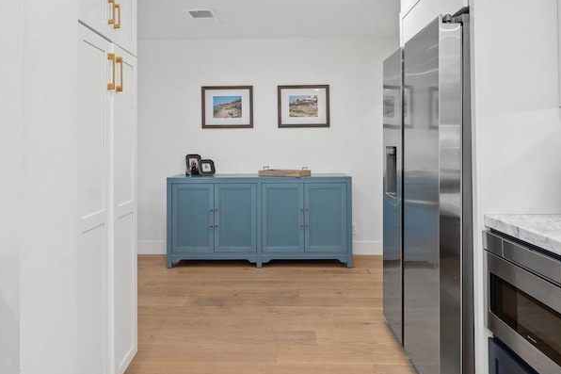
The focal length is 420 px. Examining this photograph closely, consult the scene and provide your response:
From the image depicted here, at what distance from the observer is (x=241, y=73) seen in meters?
4.77

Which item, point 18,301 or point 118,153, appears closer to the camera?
point 18,301

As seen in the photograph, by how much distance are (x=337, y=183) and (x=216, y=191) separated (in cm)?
124

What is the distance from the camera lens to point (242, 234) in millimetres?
4323

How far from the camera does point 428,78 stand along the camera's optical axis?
6.09 ft

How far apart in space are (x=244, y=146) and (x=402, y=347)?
297 centimetres

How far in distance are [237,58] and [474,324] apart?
3.91 meters

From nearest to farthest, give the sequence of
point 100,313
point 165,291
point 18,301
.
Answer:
point 18,301 → point 100,313 → point 165,291

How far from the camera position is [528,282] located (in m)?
1.29

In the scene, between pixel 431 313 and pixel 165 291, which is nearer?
pixel 431 313

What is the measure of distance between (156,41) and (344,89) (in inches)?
85.7

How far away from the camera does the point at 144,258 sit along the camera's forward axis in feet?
15.2

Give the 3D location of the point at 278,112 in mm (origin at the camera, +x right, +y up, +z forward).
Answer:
(-27, 833, 4752)

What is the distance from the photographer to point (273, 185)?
4.32m

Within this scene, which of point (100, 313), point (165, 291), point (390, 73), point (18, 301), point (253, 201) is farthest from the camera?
point (253, 201)

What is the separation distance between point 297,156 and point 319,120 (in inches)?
18.7

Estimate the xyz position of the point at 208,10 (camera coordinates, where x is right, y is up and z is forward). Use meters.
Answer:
(-0.65, 1.59, 3.83)

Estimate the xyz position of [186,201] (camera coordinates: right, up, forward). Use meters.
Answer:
(-0.96, -0.14, 4.31)

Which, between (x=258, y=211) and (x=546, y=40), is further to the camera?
(x=258, y=211)

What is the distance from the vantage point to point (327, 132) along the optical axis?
4.75 meters

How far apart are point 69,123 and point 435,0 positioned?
1.70 meters

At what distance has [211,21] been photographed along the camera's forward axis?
411 cm

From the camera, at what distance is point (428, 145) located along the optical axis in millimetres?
1852
